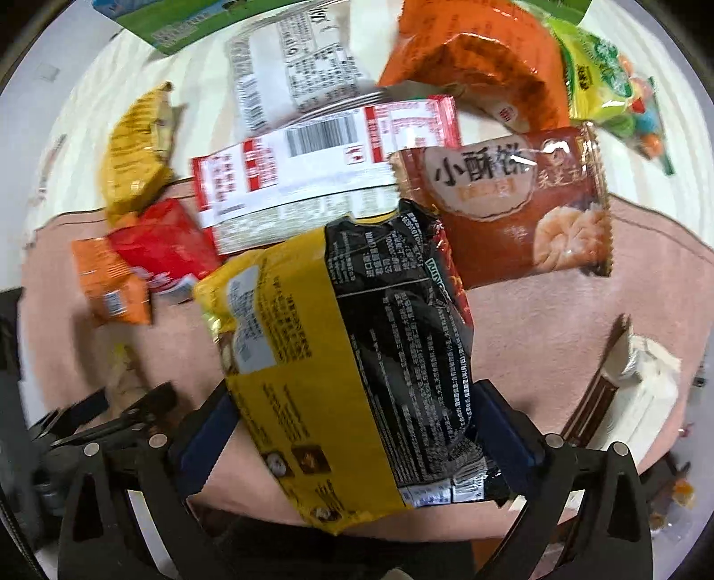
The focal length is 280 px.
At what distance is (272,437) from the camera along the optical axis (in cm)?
10.5

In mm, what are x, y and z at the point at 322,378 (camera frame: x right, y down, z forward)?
(-11, 26, 97)

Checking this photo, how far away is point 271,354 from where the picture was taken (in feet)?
0.328

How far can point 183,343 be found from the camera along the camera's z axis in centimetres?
20.7

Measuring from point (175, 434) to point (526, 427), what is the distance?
121 millimetres

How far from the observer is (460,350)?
0.089m

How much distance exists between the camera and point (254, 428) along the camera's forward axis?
106 mm

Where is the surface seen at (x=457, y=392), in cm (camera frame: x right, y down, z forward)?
(3.8, 3.1, 9.1)

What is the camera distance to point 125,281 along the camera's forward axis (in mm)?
175

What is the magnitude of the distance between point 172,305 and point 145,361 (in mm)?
78

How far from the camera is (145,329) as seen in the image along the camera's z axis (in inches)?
8.35

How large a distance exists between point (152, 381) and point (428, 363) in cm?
27.4

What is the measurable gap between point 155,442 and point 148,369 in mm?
207

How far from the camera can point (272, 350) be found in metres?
0.100

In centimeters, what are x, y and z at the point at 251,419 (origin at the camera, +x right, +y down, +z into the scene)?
(-4.4, 4.9, 10.5)

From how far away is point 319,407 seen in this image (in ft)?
0.326
